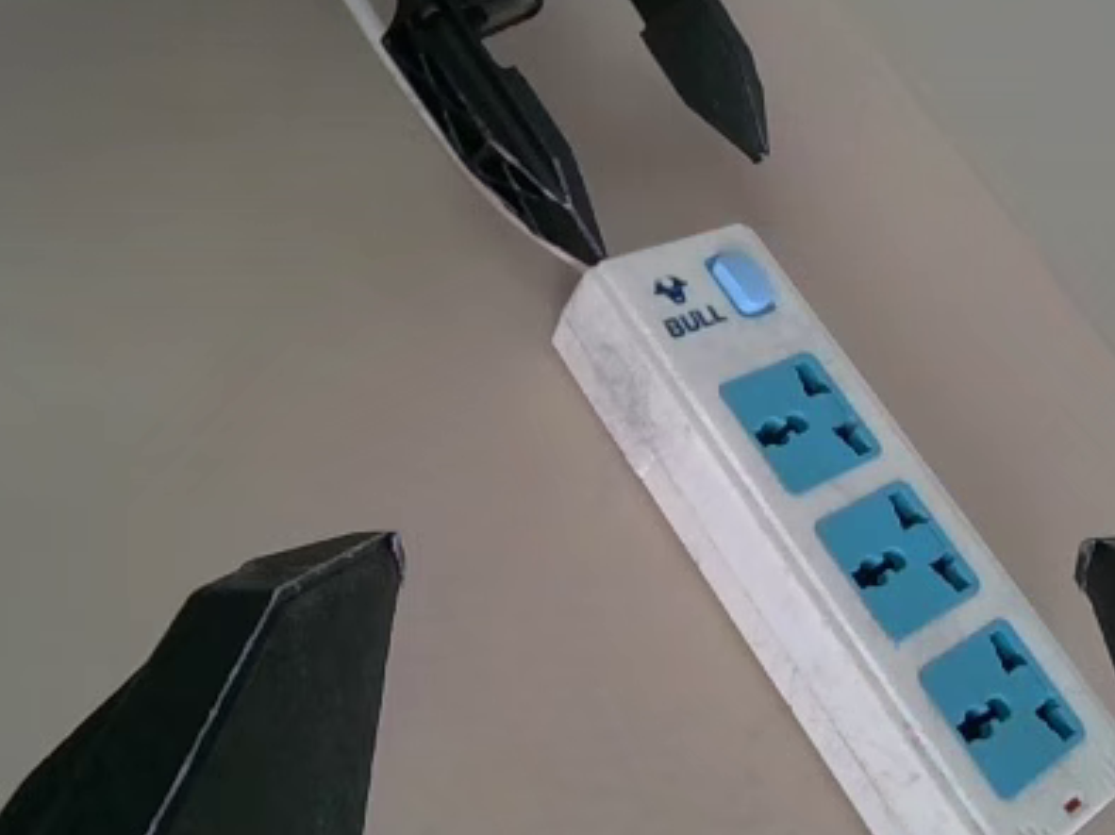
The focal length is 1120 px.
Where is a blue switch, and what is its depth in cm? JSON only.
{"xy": [740, 275], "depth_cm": 31.0}
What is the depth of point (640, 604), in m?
0.289
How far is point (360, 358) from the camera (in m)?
0.290
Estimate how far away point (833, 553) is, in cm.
27.7
